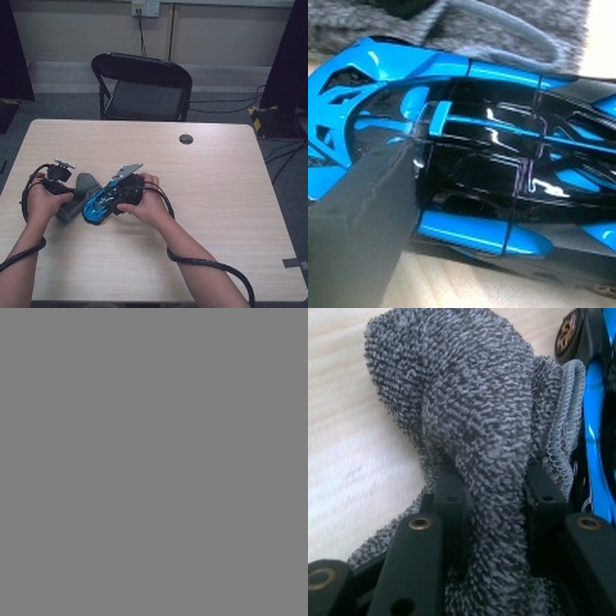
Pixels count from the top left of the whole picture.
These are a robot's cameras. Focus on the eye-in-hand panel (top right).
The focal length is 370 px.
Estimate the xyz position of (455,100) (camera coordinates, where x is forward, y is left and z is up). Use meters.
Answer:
(0.111, 0.001, 0.016)

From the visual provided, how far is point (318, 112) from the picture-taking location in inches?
4.96

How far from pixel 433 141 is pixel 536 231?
0.04 meters

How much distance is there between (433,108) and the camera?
0.11 metres

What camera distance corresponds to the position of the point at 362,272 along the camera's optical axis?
70 mm

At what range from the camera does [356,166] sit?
81mm

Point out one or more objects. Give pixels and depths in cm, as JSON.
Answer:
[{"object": "blue toy car", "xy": [492, 168], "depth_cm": 10.1}]

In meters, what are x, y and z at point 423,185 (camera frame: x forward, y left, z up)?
(0.098, 0.009, -0.008)

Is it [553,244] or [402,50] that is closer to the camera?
[553,244]

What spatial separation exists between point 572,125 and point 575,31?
0.177 ft

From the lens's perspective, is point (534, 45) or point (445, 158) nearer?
point (445, 158)

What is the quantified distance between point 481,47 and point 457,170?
62 mm

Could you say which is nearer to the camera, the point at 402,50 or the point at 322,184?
the point at 322,184

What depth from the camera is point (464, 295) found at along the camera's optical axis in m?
0.12

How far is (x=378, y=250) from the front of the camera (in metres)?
0.08

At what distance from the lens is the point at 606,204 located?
0.319 feet

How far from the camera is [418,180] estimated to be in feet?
0.32

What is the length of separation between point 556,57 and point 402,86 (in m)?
0.06
